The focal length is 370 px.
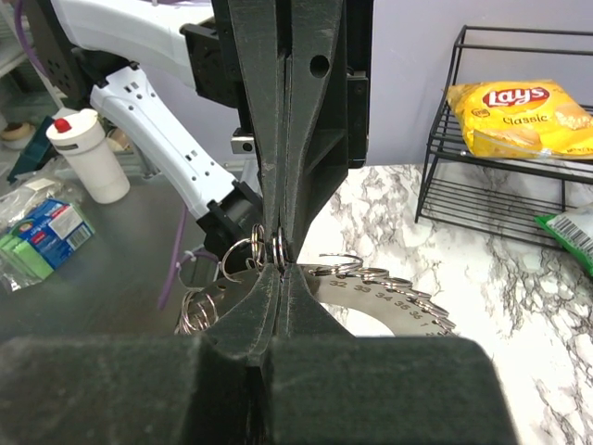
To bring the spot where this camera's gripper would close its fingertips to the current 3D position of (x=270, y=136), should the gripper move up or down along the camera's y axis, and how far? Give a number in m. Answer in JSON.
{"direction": "up", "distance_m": 0.055}

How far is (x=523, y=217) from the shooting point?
0.587m

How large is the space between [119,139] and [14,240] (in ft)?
1.044

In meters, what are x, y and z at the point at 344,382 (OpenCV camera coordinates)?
(0.004, 0.014, 0.031)

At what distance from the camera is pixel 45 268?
1.974 feet

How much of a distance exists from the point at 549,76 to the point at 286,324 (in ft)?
2.368

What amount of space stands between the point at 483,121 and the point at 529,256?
0.218 meters

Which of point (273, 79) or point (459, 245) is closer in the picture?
point (273, 79)

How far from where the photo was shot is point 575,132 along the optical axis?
448 mm

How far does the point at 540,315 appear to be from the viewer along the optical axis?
1.550 feet

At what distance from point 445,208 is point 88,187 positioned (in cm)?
66.6

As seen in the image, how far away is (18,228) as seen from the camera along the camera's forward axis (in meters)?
0.588

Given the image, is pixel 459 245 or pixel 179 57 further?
pixel 459 245

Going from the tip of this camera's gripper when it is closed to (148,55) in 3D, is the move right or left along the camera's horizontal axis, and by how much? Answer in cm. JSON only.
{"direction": "left", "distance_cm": 13.2}

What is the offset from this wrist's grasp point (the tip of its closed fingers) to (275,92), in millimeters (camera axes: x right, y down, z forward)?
(-4, -74, 2)

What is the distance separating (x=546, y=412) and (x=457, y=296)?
0.162 m

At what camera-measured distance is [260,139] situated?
0.150 meters

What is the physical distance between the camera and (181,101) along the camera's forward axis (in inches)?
27.71

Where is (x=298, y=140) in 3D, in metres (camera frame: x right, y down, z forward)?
(0.000, -0.034, 0.148)

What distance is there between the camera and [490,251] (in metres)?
0.553

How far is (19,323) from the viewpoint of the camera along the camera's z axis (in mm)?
548

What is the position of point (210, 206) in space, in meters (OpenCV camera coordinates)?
(-0.111, -0.023, 0.458)

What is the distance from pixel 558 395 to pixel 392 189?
393 mm

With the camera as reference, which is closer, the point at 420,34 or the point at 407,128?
the point at 420,34

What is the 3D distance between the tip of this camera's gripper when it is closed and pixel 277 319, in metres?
0.059

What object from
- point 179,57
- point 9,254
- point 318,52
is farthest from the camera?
point 9,254

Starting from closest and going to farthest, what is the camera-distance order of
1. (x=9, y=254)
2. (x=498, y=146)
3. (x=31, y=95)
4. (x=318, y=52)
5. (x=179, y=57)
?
(x=318, y=52)
(x=179, y=57)
(x=498, y=146)
(x=9, y=254)
(x=31, y=95)
